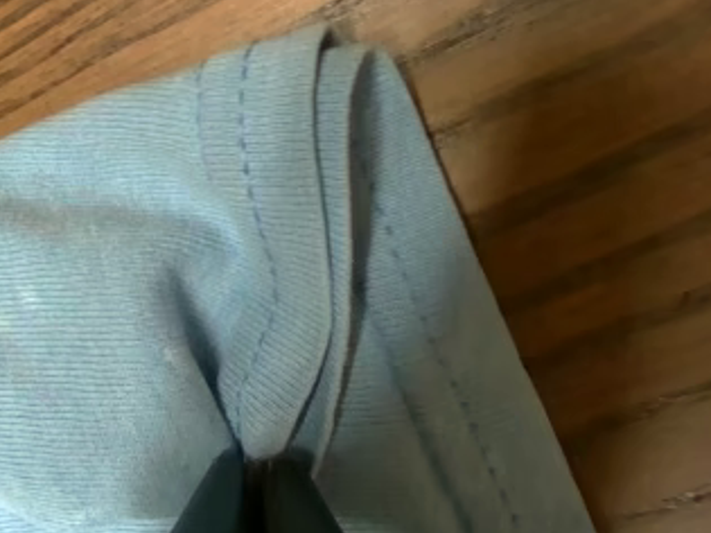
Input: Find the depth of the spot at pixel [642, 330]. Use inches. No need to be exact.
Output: Estimated at 4 in.
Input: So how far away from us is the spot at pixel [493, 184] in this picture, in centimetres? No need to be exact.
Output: I'd estimate 9 cm.
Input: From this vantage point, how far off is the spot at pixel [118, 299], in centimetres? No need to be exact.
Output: Roughly 10 cm from the viewpoint.
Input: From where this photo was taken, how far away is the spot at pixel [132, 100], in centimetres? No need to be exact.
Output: 10 cm or so.
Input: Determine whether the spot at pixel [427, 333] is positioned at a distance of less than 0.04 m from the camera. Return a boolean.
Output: false
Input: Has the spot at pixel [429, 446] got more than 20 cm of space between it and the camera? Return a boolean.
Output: false
